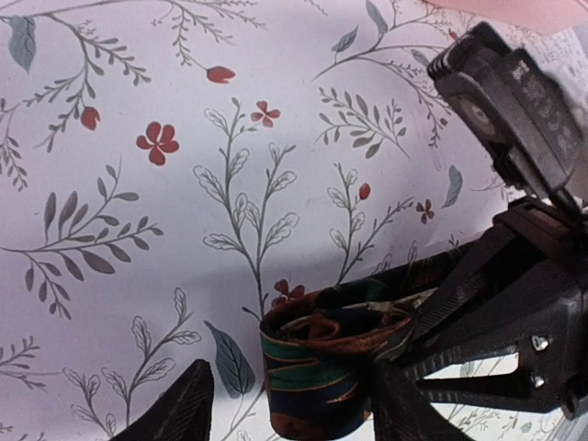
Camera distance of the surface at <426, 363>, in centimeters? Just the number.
9.5
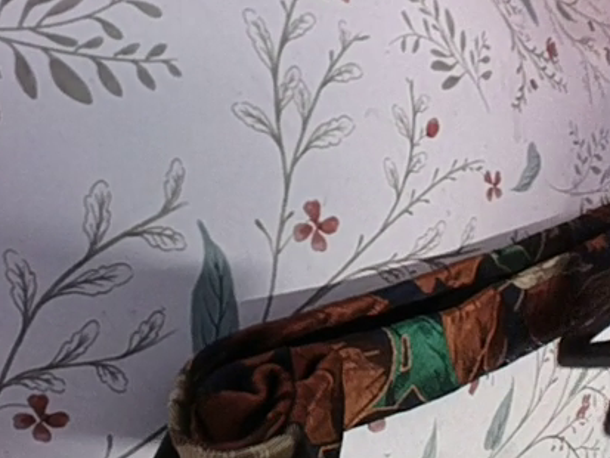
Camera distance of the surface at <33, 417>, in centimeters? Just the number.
10.0
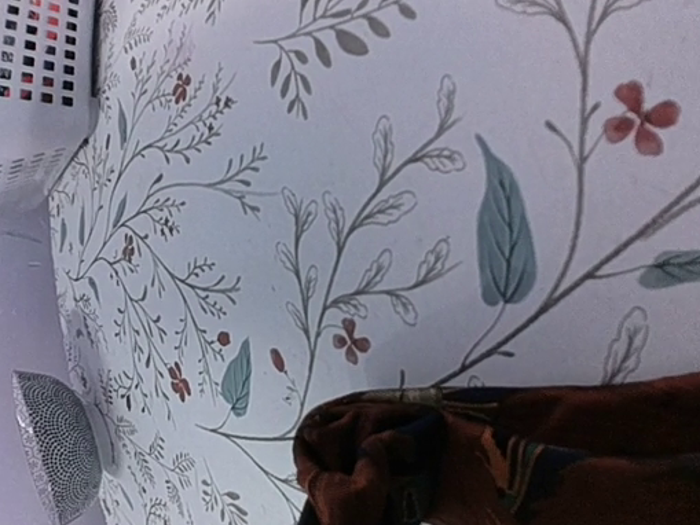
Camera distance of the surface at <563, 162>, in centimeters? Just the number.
8.2
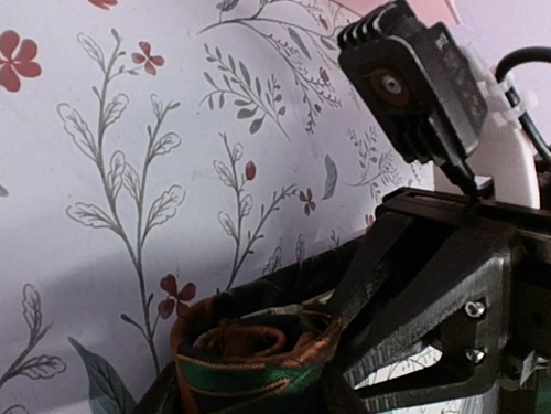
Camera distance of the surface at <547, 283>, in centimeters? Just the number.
10.3
